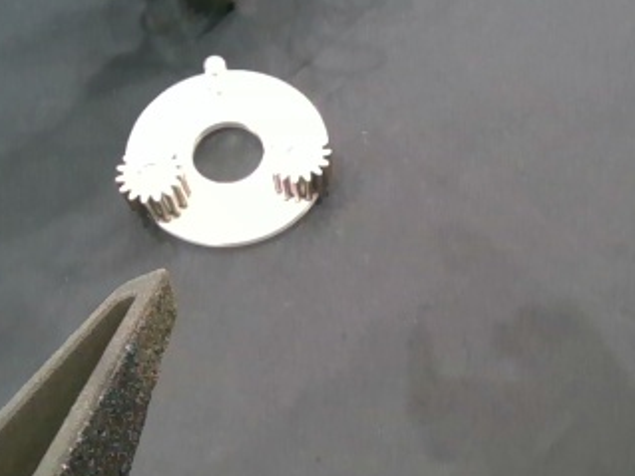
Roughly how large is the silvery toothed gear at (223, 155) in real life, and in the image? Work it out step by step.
Real size: about 13.9 cm
Endpoints: (137, 123), (321, 193)
Size in the image = sqrt((321 - 137)^2 + (193 - 123)^2) = 197 px
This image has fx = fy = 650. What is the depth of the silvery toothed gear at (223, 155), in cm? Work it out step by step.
Distance from the camera = focal length * real size / size in the image = 650 * 13.9 / 197 = 45.9 cm
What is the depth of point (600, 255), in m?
0.429
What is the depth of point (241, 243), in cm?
42.7
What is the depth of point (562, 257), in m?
0.428
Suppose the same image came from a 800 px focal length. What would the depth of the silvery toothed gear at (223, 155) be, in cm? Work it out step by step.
Distance from the camera = focal length * real size / size in the image = 800 * 13.9 / 197 = 56.4 cm
